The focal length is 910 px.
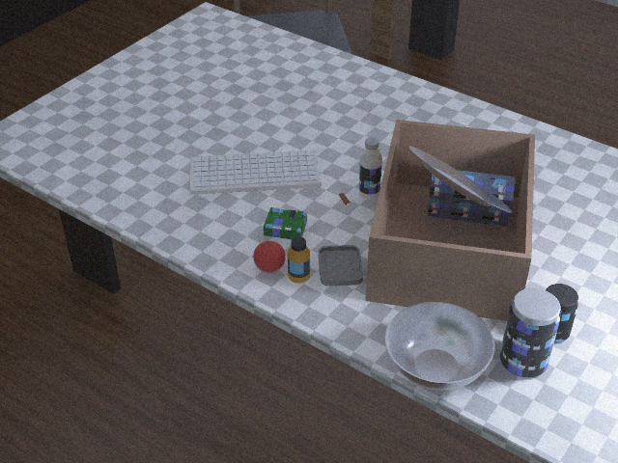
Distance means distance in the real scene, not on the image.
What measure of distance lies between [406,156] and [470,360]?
1.816ft

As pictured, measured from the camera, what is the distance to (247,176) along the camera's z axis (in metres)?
2.104

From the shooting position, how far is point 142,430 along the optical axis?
2723mm

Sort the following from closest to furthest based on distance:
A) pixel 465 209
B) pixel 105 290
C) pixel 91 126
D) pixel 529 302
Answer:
pixel 529 302 < pixel 465 209 < pixel 91 126 < pixel 105 290

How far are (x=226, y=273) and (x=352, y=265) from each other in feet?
0.861

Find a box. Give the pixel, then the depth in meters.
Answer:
(285,223), 1.961 meters

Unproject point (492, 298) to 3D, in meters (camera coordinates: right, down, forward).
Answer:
(0.353, 0.129, 1.748)

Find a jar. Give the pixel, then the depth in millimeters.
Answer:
(530, 332), 1589 millimeters

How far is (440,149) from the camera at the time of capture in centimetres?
201.9

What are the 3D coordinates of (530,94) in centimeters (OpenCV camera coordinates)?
(99.9, -62.0, 411.1)

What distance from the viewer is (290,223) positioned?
6.433 ft

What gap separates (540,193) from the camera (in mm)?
2080

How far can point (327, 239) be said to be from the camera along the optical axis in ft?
6.436

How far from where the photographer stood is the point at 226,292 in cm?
185.3

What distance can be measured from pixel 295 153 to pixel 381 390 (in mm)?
987

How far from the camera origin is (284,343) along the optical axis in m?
2.983

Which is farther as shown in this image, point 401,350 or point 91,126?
point 91,126

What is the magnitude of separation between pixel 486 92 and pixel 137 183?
2400 millimetres

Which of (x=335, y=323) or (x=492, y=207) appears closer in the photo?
(x=335, y=323)
